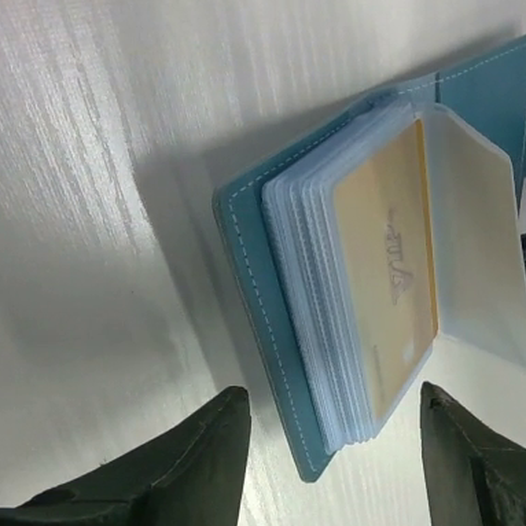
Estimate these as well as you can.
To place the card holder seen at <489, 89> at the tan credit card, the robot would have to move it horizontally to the left in the image.
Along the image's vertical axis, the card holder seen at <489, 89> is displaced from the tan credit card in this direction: up.
